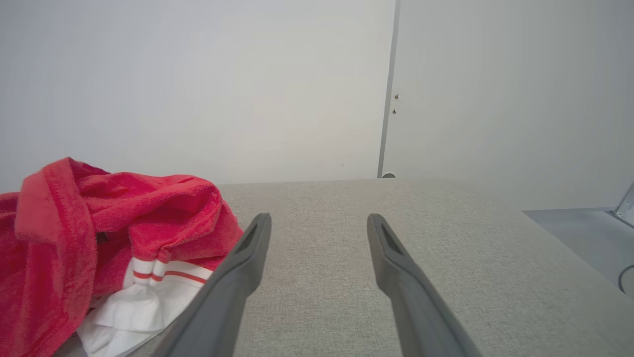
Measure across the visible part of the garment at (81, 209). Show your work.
Actual size ≈ 10.5 cm
Opposite edges: (57, 161), (121, 289)
Size in the image = sqrt((121 - 57)^2 + (289 - 161)^2) = 143 px
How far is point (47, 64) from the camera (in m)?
0.490
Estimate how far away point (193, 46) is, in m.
0.502
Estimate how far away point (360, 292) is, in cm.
23.5
